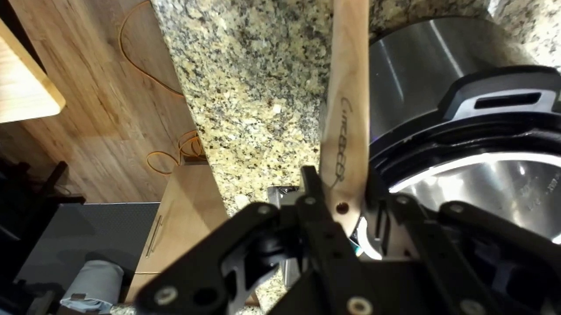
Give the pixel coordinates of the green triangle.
This photo doesn't show any green triangle.
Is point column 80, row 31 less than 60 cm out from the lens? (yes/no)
No.
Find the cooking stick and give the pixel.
column 346, row 87
